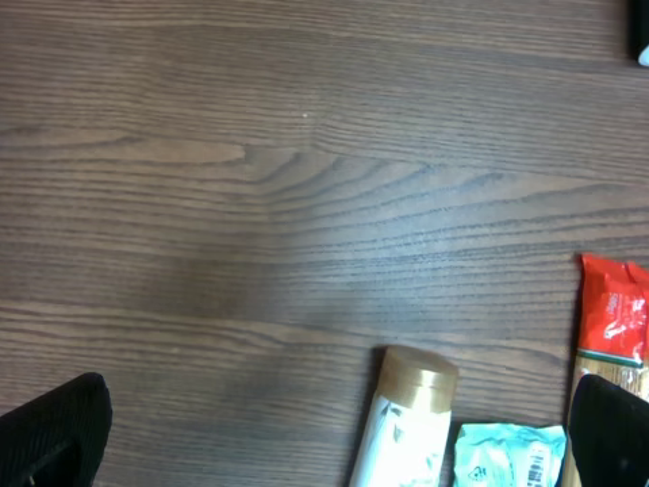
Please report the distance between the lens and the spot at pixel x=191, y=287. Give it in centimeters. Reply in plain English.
The range from the camera to the spot at pixel x=191, y=287 is 30.7 centimeters.
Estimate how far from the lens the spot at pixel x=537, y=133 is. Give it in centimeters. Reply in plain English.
In this image, the depth of the spot at pixel x=537, y=133 is roughly 31.7 centimeters.
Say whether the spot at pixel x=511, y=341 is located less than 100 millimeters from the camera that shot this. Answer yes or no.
no
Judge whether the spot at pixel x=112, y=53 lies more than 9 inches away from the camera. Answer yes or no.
yes
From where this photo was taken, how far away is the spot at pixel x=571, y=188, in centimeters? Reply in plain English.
The depth of the spot at pixel x=571, y=188 is 31.5 centimeters.
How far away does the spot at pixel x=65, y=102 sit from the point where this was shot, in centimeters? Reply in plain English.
The z-distance from the camera to the spot at pixel x=65, y=102 is 31.4 centimeters.
